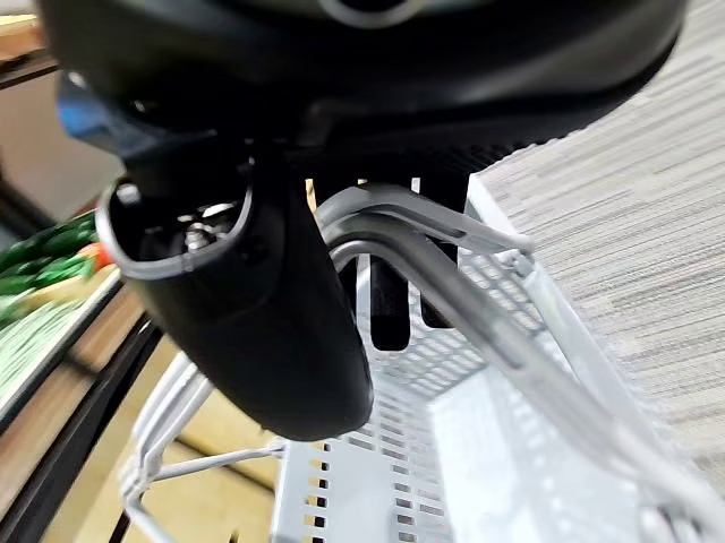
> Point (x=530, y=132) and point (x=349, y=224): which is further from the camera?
point (x=349, y=224)
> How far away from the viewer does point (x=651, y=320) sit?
67.4 centimetres
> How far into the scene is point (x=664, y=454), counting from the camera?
12.1 centimetres
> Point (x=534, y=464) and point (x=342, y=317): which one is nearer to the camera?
point (x=342, y=317)
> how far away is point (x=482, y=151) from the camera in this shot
7.1 centimetres
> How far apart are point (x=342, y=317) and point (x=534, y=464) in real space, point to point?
31.0 centimetres
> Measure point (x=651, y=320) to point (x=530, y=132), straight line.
82.4 centimetres
